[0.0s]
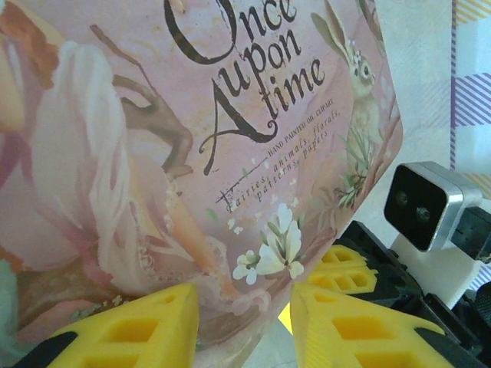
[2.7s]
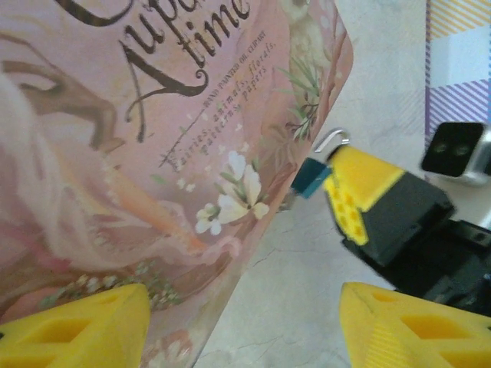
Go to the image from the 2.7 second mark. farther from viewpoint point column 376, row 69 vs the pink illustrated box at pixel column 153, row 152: point column 376, row 69
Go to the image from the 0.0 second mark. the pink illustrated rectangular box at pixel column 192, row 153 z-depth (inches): 4
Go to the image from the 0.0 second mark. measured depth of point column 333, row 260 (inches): 7
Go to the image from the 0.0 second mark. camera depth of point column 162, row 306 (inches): 3
